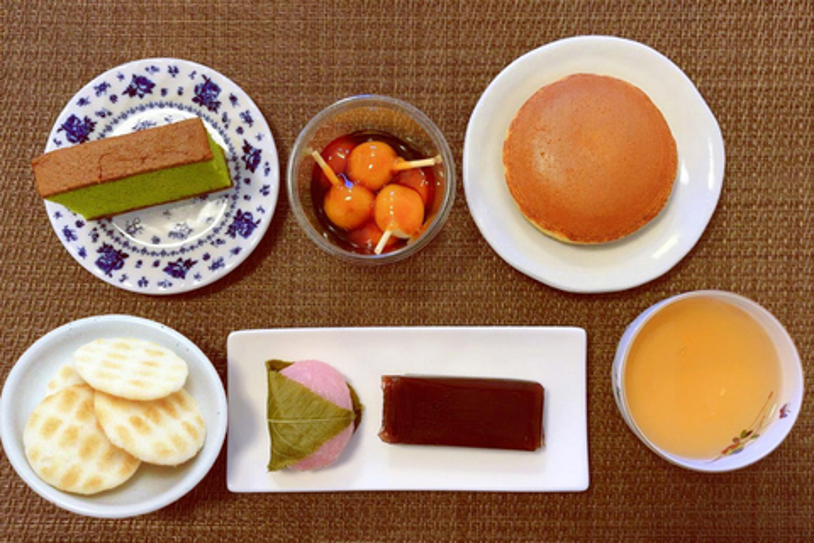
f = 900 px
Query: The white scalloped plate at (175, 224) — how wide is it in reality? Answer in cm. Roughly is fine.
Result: 14
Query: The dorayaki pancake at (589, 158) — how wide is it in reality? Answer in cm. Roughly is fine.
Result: 9
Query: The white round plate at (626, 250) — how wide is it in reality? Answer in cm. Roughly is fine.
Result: 15
